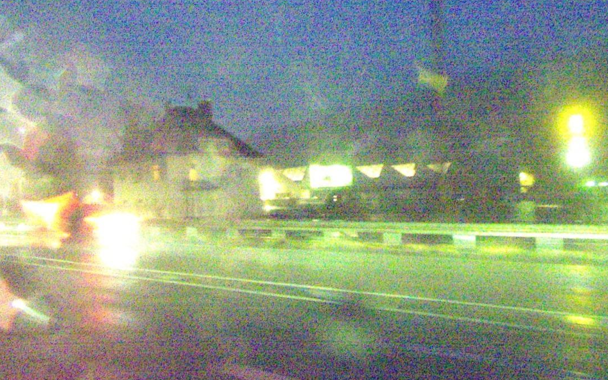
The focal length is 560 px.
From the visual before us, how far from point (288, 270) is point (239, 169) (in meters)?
54.1

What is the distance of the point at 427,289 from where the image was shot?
922cm

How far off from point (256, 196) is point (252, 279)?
185 feet

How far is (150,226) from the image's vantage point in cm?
1646

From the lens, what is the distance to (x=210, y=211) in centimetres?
5889

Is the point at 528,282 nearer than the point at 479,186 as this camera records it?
Yes

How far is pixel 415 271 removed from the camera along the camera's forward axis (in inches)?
435

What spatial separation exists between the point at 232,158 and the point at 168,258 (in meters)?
49.8

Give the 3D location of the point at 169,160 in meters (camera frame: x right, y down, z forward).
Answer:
(-14.10, -3.04, 57.60)

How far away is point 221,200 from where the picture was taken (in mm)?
59945

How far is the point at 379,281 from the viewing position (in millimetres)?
9957

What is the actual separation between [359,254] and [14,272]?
8.43m

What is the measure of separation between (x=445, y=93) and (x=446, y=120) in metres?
1.08

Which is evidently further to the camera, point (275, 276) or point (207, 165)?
point (207, 165)

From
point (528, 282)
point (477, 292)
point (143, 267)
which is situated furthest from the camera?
point (143, 267)

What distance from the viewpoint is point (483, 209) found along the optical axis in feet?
148

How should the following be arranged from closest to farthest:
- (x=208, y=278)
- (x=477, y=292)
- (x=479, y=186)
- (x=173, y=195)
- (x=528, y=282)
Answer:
(x=477, y=292) → (x=528, y=282) → (x=208, y=278) → (x=479, y=186) → (x=173, y=195)

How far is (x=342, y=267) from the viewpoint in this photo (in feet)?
39.0

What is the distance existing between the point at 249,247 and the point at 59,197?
67.5 m

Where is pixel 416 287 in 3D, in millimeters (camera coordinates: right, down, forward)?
(1803, 1550, 9253)

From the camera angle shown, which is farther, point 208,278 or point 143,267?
point 143,267

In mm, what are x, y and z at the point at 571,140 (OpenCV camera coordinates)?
(22845, -4152, 50226)

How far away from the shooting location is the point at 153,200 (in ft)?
196
